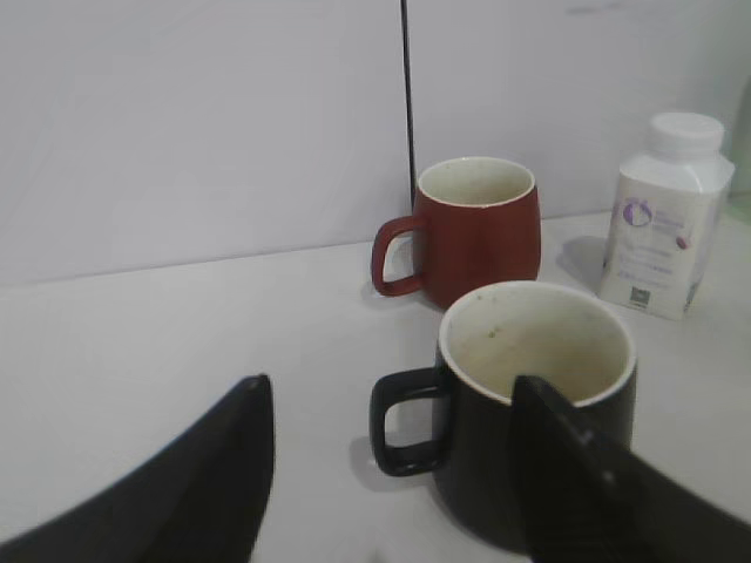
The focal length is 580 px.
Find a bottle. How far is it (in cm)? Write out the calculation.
Location: (671, 192)
Endpoints: (636, 308), (693, 114)
Apparent size = sqrt((693 - 636)**2 + (308 - 114)**2) = 202 px
Real size ~ 12.4 cm
Distance = focal length * real size / apparent size = 580 * 12.4 / 202 = 35.6 cm
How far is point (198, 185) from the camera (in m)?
0.449
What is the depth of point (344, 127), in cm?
43.9
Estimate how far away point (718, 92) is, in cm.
46.0
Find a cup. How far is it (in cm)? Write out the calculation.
Location: (473, 223)
Endpoints: (378, 232), (539, 232)
Apparent size = 539 - 378 = 161 px
Real size ~ 10.6 cm
Distance = focal length * real size / apparent size = 580 * 10.6 / 161 = 38.2 cm
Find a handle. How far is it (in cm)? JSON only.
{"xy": [418, 384], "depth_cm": 24.6}
